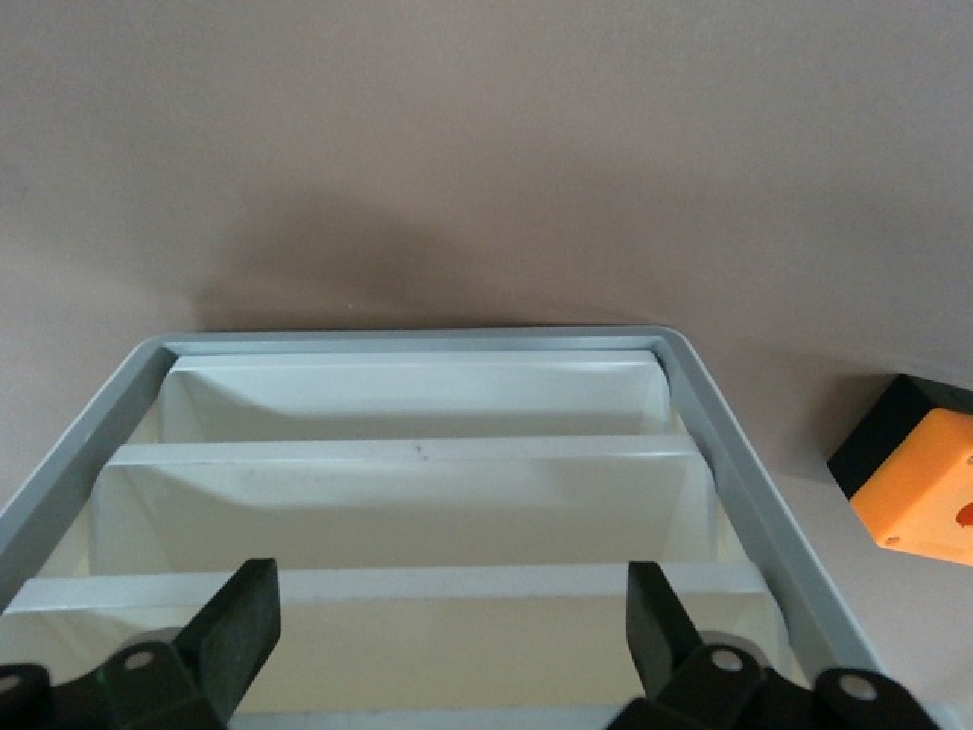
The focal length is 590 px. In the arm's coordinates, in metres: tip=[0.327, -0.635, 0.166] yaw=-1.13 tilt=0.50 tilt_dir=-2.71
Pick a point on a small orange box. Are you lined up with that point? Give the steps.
Small orange box: at (914, 505)
Going straight down, the gripper lands at: (470, 304)
Gap right in the image ≈ 0.235 m
Gap up in the image ≈ -0.093 m
Image right, in the arm's axes = (cos(yaw), sin(yaw)) = (cos(-1.13), sin(-1.13)) = (0.427, -0.904)
Image up, in the arm's axes = (-sin(yaw), cos(yaw)) = (0.904, 0.427)
Move = gap right × image right + gap up × image up = 0.235 × (0.427, -0.904) + (-0.093) × (0.904, 0.427) = (0.016, -0.252) m
Target = tip + move = (0.327, -0.635) + (0.016, -0.252) = (0.343, -0.887) m
Distance to move = √(0.016² + (-0.252)²) = 0.253 m
Lined up (within 0.02 m)? 0.253 ≥ 0.02, so no
